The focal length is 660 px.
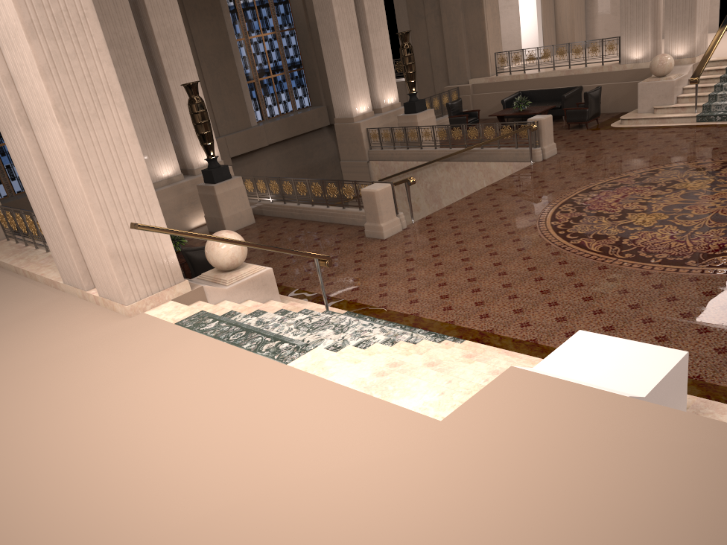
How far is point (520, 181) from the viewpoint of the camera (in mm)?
12657

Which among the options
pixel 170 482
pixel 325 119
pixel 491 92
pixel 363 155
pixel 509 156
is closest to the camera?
pixel 170 482

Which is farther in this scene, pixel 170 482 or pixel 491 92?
pixel 491 92

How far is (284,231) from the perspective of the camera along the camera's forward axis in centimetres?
1247

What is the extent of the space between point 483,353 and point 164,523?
11.3ft

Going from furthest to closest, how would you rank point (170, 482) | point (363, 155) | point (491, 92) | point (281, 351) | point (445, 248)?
point (491, 92) > point (363, 155) > point (445, 248) > point (281, 351) > point (170, 482)

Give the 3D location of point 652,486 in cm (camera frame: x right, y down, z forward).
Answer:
(142, 105, 312)

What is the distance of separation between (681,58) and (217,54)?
13544mm

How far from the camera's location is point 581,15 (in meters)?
22.6

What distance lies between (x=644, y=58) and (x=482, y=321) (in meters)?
11.8

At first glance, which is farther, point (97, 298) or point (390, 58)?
point (390, 58)

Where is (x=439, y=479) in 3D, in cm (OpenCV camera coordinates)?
(41, 112, 346)

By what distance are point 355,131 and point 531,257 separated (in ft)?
30.4

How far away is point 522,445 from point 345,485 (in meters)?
1.02

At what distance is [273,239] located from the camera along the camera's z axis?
12.1 meters

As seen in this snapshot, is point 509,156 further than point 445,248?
Yes

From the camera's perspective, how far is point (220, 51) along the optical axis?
2189 centimetres

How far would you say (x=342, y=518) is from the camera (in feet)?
10.9

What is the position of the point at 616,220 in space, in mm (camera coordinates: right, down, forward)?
(3664, -739, 9661)

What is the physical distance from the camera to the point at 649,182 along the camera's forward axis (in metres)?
11.1

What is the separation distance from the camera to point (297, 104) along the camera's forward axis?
25.0 m

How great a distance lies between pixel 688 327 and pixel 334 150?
20775 mm

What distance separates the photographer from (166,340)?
6020 mm
